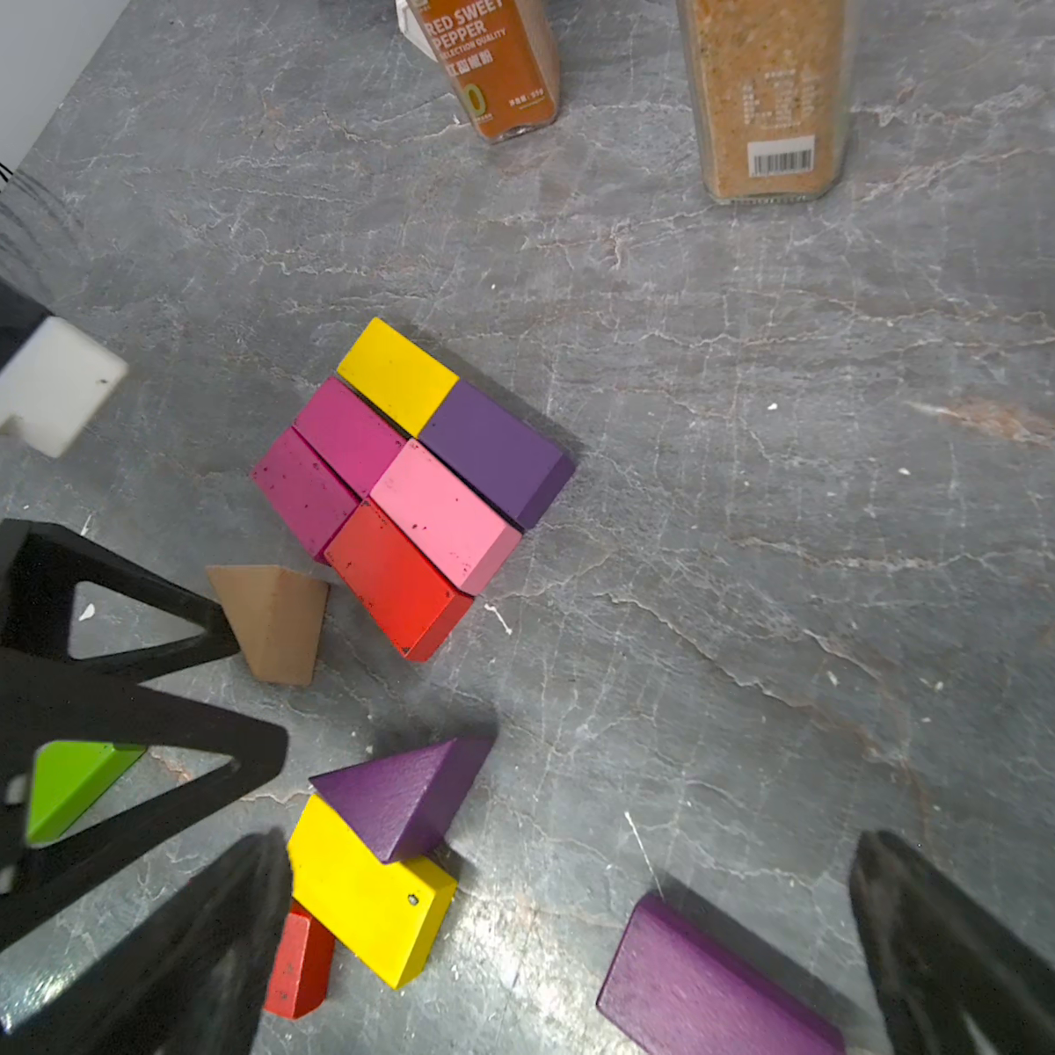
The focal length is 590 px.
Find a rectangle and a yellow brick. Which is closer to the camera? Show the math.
Rectangle: at (467, 540), depth ~ 22.0 cm
Yellow brick: at (396, 375), depth ~ 25.5 cm
Comparison: 22.0 < 25.5
Closer: rectangle
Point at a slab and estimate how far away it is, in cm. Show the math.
Location: (496, 452)
Edges: (472, 486), (521, 420)
Size in pixels = sqrt((521 - 472)**2 + (486 - 420)**2) = 82 px
True size ~ 3.0 cm
Distance = focal length * true size / size in pixels = 590 * 3.0 / 82 = 21.6 cm
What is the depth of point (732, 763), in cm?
18.3
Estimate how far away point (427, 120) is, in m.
0.317
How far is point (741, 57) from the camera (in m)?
0.182
